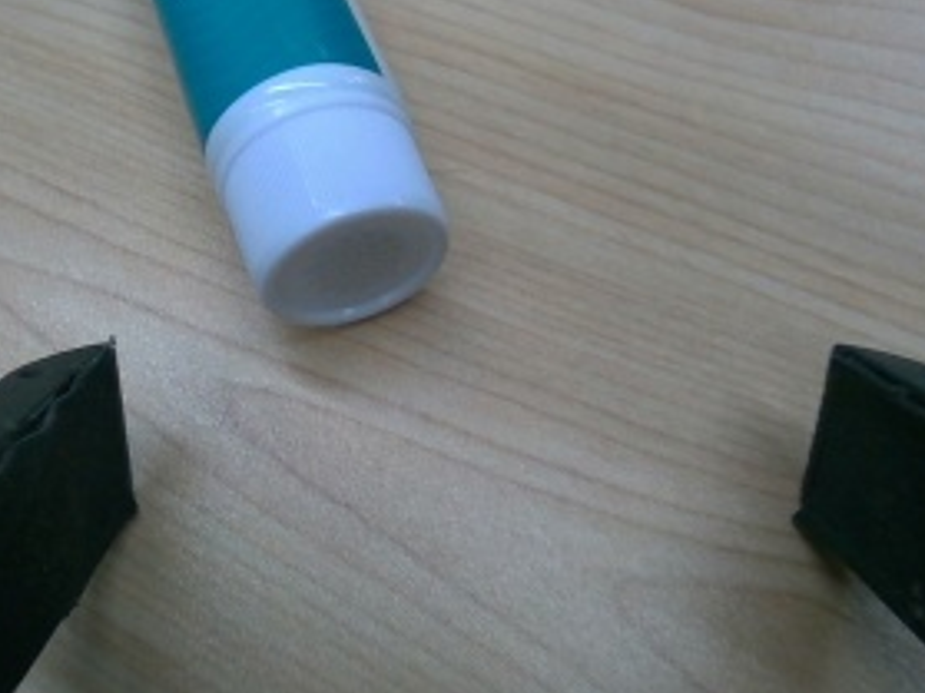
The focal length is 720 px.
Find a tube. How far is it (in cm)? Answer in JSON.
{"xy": [336, 210], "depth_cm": 8.9}
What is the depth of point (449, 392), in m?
0.109
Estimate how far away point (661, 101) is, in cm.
12.9
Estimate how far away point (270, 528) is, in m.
0.101
